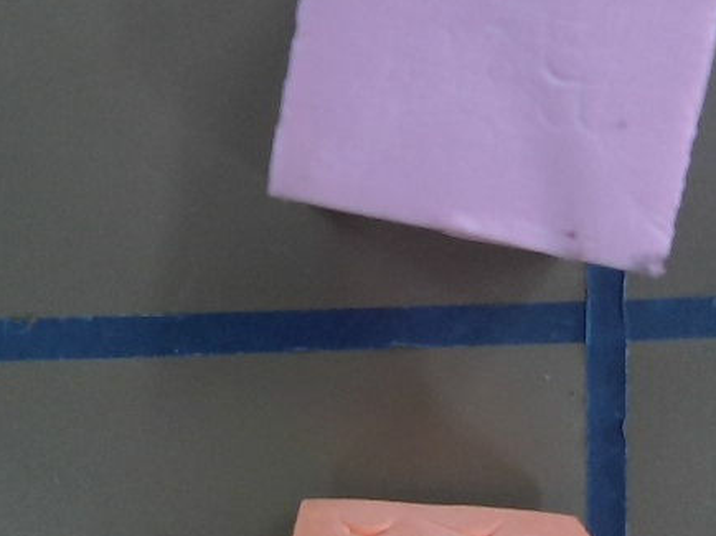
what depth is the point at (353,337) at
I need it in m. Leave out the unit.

0.176

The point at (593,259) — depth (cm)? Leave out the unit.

11.6

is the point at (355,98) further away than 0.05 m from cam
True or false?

true

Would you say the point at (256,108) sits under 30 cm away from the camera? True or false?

true

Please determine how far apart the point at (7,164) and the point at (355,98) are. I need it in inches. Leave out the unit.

3.8

